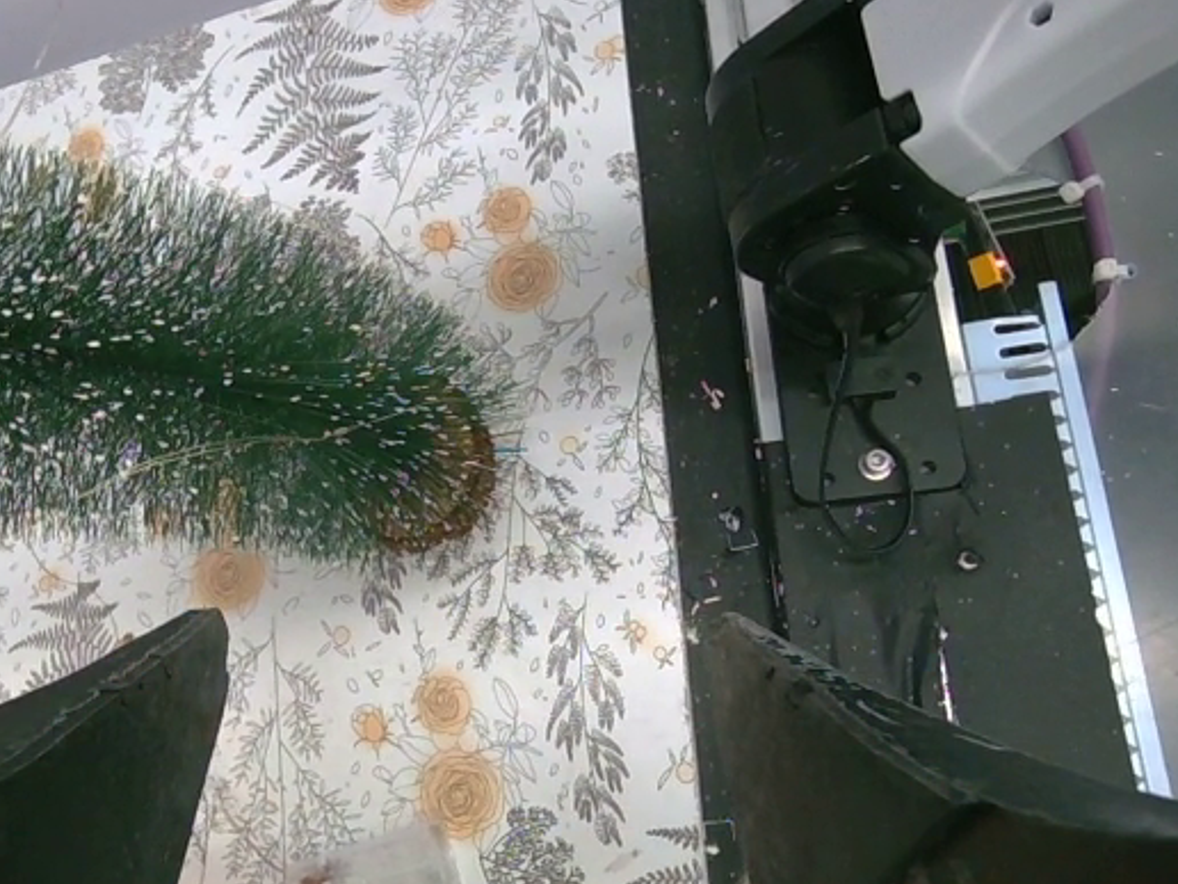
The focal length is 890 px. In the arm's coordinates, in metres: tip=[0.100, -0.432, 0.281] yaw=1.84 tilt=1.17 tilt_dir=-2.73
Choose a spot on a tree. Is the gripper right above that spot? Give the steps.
Tree: at (1, 341)
Going straight down, the gripper lands at: (655, 718)
Gap right in the image ≈ -0.108 m
Gap up in the image ≈ 0.067 m
Image right, in the arm's axes = (cos(yaw), sin(yaw)) = (cos(1.84), sin(1.84)) = (-0.266, 0.964)
Image up, in the arm's axes = (-sin(yaw), cos(yaw)) = (-0.964, -0.266)
Move = gap right · image right + gap up · image up = -0.108 · (-0.266, 0.964) + 0.067 · (-0.964, -0.266) = (-0.036, -0.122) m
Target = tip + move = (0.100, -0.432) + (-0.036, -0.122) = (0.064, -0.554) m
Distance to move = √((-0.036)² + (-0.122)²) = 0.127 m
Lined up (within 0.02 m)? 0.127 ≥ 0.02, so no
